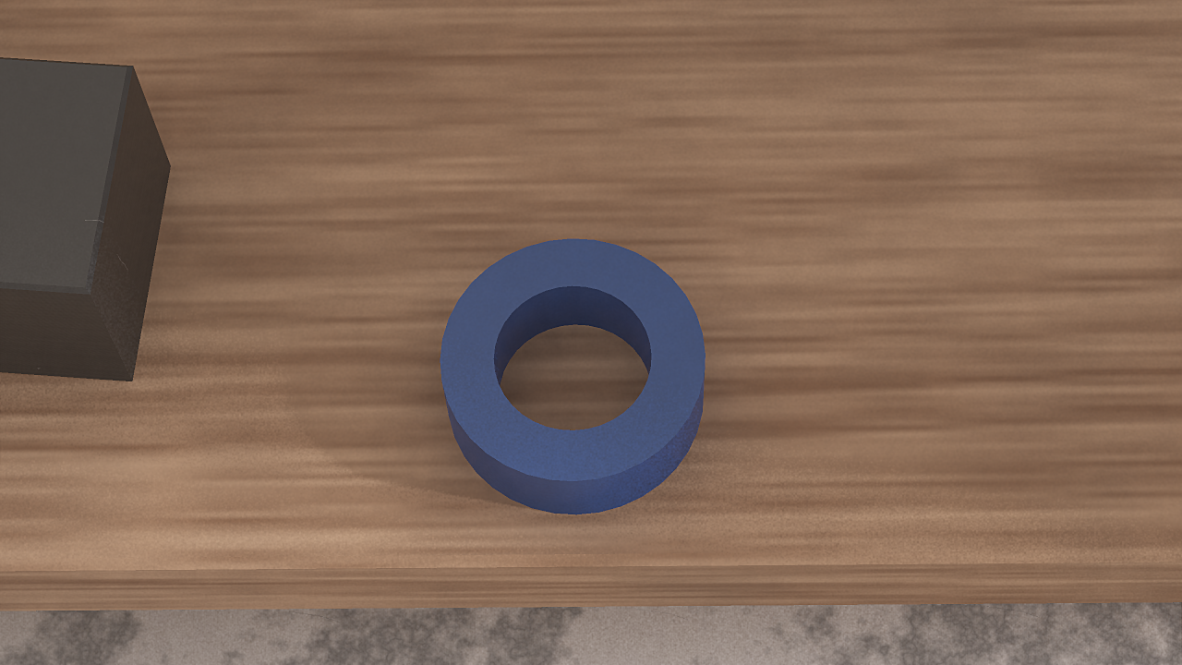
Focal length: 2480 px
The actual distance between the surface at (633, 259) and the surface at (620, 438) is close to 40 millimeters.
In camera coordinates, the surface at (568, 468) has a depth of 492 millimeters.
Measured from the camera, the surface at (620, 438) is 495 millimeters away.
The picture puts the surface at (958, 265) at a depth of 530 millimeters.
distance from the surface at (568, 468) to the surface at (958, 265) is roughly 100 millimeters
From the lens, the surface at (1139, 59) is about 550 millimeters away.
